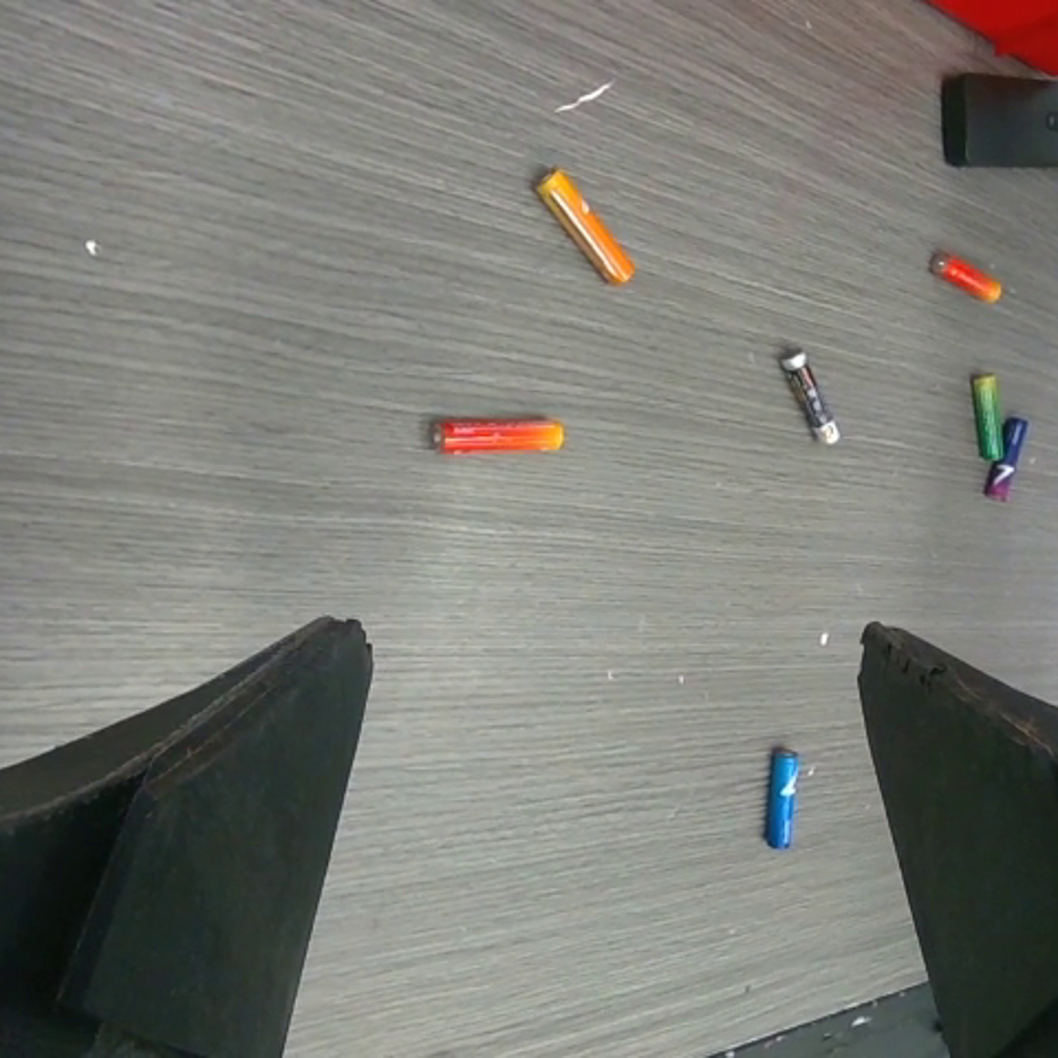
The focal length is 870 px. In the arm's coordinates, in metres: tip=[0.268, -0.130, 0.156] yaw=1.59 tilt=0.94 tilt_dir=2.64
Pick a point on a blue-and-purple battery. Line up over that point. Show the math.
Blue-and-purple battery: at (1015, 430)
Going straight down, the gripper lands at: (355, 554)
Error right in the image ≈ 0.332 m
Error up in the image ≈ 0.042 m
Image right, in the arm's axes = (cos(yaw), sin(yaw)) = (cos(1.59), sin(1.59)) = (-0.019, 1.000)
Image up, in the arm's axes = (-sin(yaw), cos(yaw)) = (-1.000, -0.019)
Move = error right · image right + error up · image up = 0.332 · (-0.019, 1.000) + 0.042 · (-1.000, -0.019) = (-0.048, 0.331) m
Goal = tip + move = (0.268, -0.130) + (-0.048, 0.331) = (0.220, 0.201) m
Distance to move = √((-0.048)² + 0.331²) = 0.334 m
Lined up already (within 0.02 m)? 0.334 ≥ 0.02, so no
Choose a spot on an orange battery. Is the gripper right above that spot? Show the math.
Orange battery: at (558, 192)
Going straight down, the gripper lands at: (355, 554)
Error right in the image ≈ 0.064 m
Error up in the image ≈ 0.114 m
Image right, in the arm's axes = (cos(yaw), sin(yaw)) = (cos(1.59), sin(1.59)) = (-0.019, 1.000)
Image up, in the arm's axes = (-sin(yaw), cos(yaw)) = (-1.000, -0.019)
Move = error right · image right + error up · image up = 0.064 · (-0.019, 1.000) + 0.114 · (-1.000, -0.019) = (-0.115, 0.062) m
Goal = tip + move = (0.268, -0.130) + (-0.115, 0.062) = (0.153, -0.068) m
Distance to move = √((-0.115)² + 0.062²) = 0.131 m
Lined up (within 0.02 m)? 0.131 ≥ 0.02, so no
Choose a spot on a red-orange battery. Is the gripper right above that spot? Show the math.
Red-orange battery: at (946, 265)
Going straight down, the gripper lands at: (355, 554)
Error right in the image ≈ 0.268 m
Error up in the image ≈ 0.116 m
Image right, in the arm's axes = (cos(yaw), sin(yaw)) = (cos(1.59), sin(1.59)) = (-0.019, 1.000)
Image up, in the arm's axes = (-sin(yaw), cos(yaw)) = (-1.000, -0.019)
Move = error right · image right + error up · image up = 0.268 · (-0.019, 1.000) + 0.116 · (-1.000, -0.019) = (-0.121, 0.266) m
Goal = tip + move = (0.268, -0.130) + (-0.121, 0.266) = (0.147, 0.136) m
Distance to move = √((-0.121)² + 0.266²) = 0.292 m
Lined up (within 0.02 m)? 0.292 ≥ 0.02, so no
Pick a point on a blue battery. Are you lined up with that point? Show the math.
Blue battery: at (785, 761)
Going straight down, the gripper lands at: (355, 554)
Error right in the image ≈ 0.181 m
Error up in the image ≈ -0.102 m
Image right, in the arm's axes = (cos(yaw), sin(yaw)) = (cos(1.59), sin(1.59)) = (-0.019, 1.000)
Image up, in the arm's axes = (-sin(yaw), cos(yaw)) = (-1.000, -0.019)
Move = error right · image right + error up · image up = 0.181 · (-0.019, 1.000) + (-0.102) · (-1.000, -0.019) = (0.099, 0.183) m
Goal = tip + move = (0.268, -0.130) + (0.099, 0.183) = (0.367, 0.053) m
Distance to move = √(0.099² + 0.183²) = 0.208 m
Lined up (within 0.02 m)? 0.208 ≥ 0.02, so no
